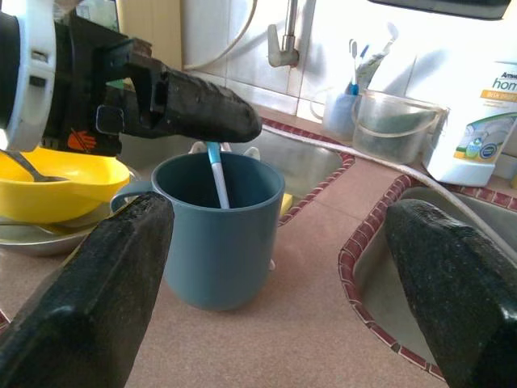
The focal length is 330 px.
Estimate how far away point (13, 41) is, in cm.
11.2
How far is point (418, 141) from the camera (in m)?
0.460
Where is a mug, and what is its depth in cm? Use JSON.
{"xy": [221, 246], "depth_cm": 18.7}
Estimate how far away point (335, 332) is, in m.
0.227
